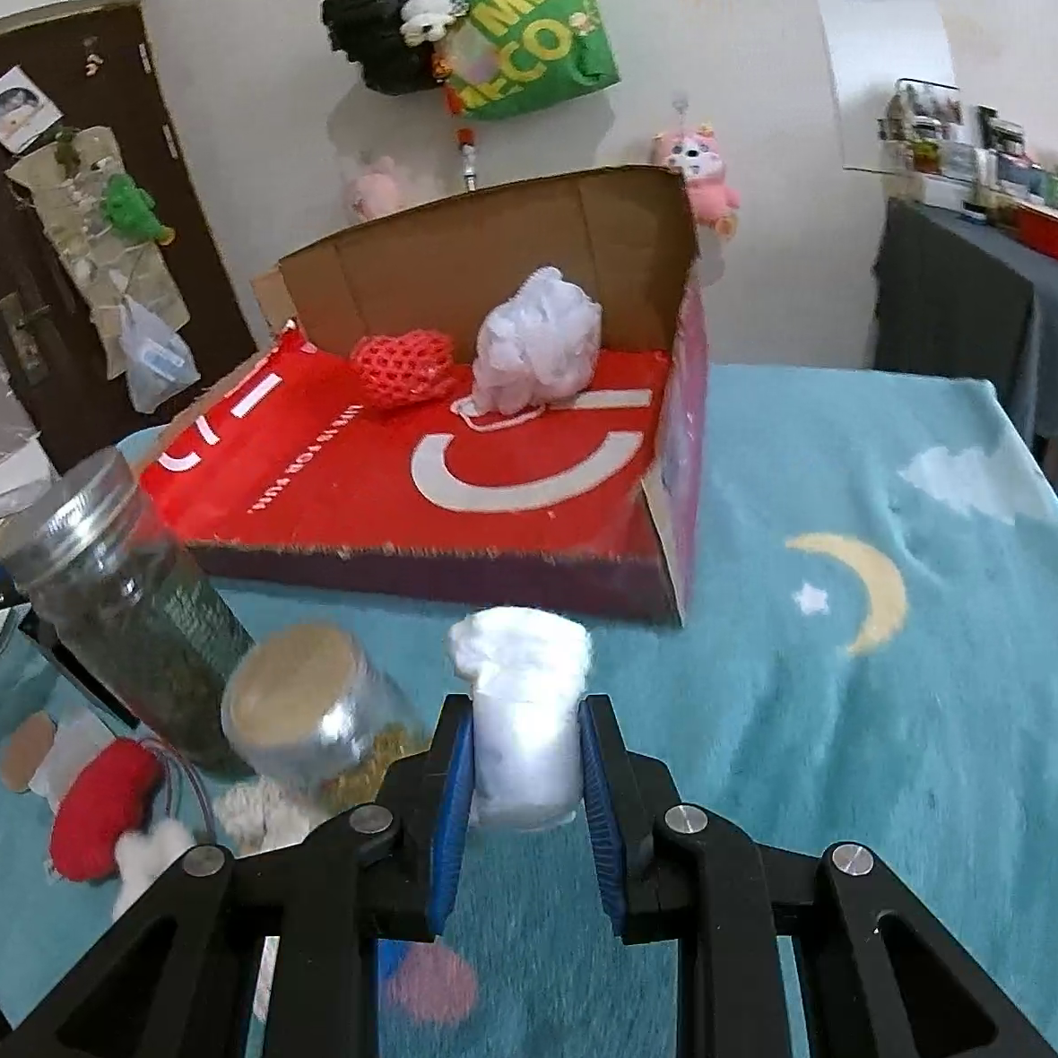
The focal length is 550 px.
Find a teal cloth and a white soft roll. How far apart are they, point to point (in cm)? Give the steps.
Teal cloth: at (983, 750), depth ~ 12.7 cm
White soft roll: at (524, 662), depth ~ 12.1 cm
Difference across the image ~ 15.5 cm
Depth difference = 12.7 - 12.1 = 0.6 cm
Distance = sqrt(difference across the image**2 + depth difference**2) = sqrt(15.5**2 + 0.6**2) = 15.5 cm
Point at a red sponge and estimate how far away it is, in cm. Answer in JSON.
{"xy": [106, 803], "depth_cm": 16.4}
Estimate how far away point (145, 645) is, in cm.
14.7
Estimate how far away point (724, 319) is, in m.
1.13
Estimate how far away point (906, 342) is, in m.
0.80
